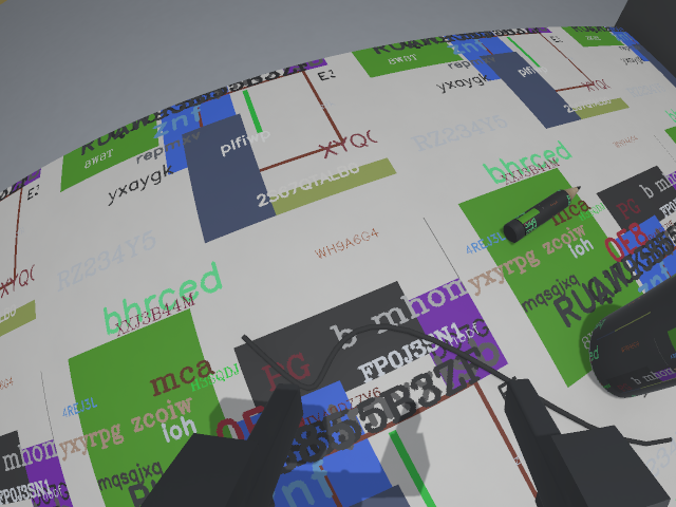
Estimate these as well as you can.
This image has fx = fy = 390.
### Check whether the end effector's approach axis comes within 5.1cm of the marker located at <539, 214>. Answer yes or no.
no

